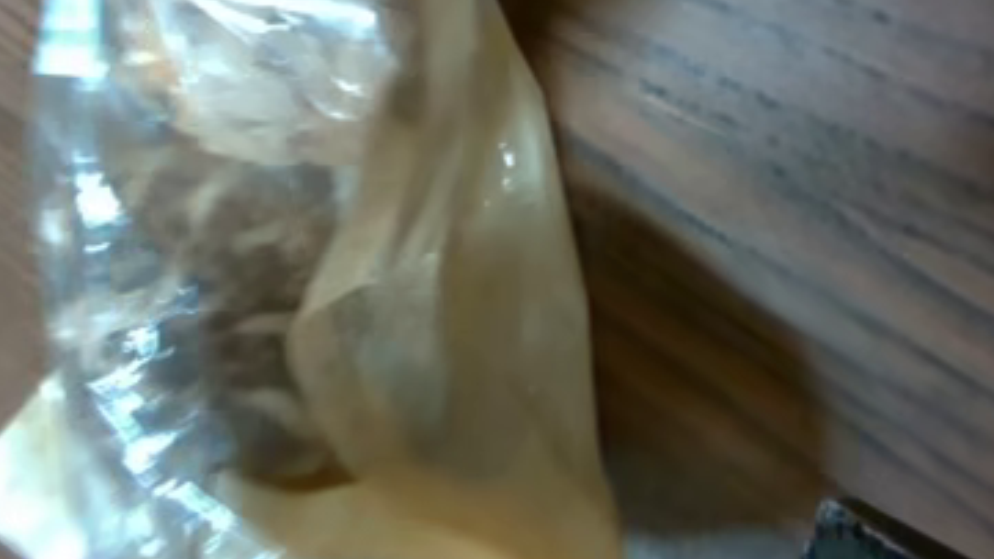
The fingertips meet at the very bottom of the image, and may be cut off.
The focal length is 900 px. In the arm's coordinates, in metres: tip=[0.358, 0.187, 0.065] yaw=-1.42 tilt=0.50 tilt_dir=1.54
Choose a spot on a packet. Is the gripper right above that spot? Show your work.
Packet: pixel (293, 480)
Where the gripper would land: (517, 356)
Error right in the image ≈ -0.018 m
Error up in the image ≈ -0.008 m
Image right, in the arm's axes = (cos(yaw), sin(yaw)) = (cos(-1.42), sin(-1.42)) = (0.150, -0.989)
Image up, in the arm's axes = (-sin(yaw), cos(yaw)) = (0.989, 0.150)
Move = error right × image right + error up × image up = -0.018 × (0.150, -0.989) + (-0.008) × (0.989, 0.150) = (-0.011, 0.017) m
Goal = tip + move = (0.358, 0.187) + (-0.011, 0.017) = (0.347, 0.204) m
Distance to move = √((-0.011)² + 0.017²) = 0.02025 m
Lined up (within 0.02 m)? 0.02025 ≥ 0.02, so no
